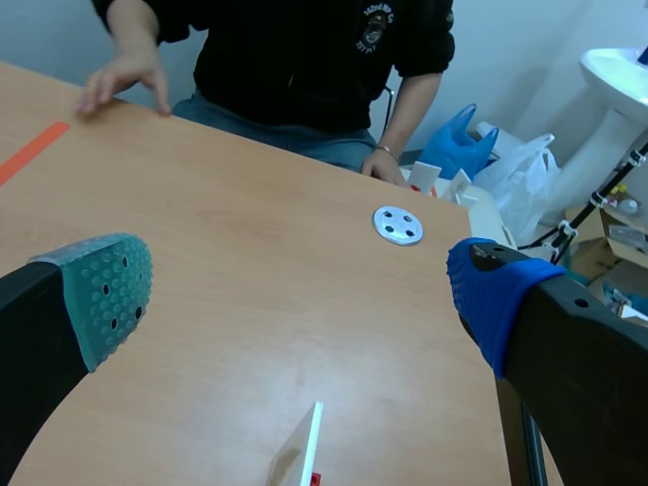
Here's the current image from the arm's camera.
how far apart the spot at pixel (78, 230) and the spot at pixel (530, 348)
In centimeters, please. approx. 47.4 centimeters
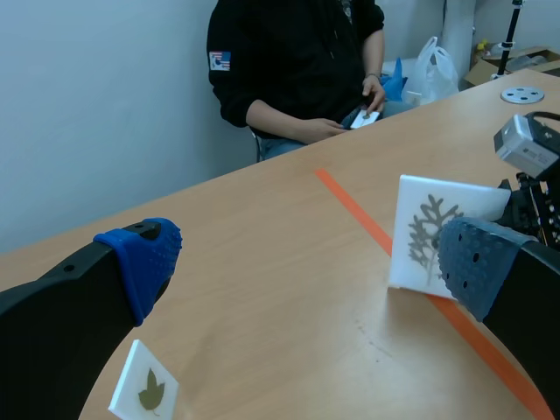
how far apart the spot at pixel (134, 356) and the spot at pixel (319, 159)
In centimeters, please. approx. 46.0 centimeters
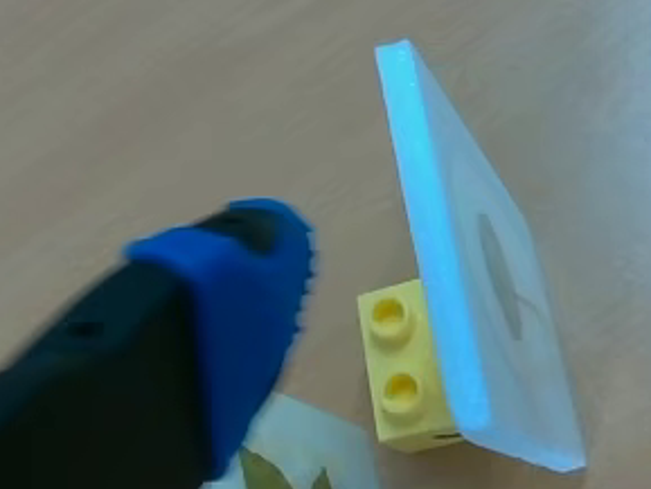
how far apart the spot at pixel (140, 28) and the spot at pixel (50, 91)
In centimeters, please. approx. 3.2 centimeters
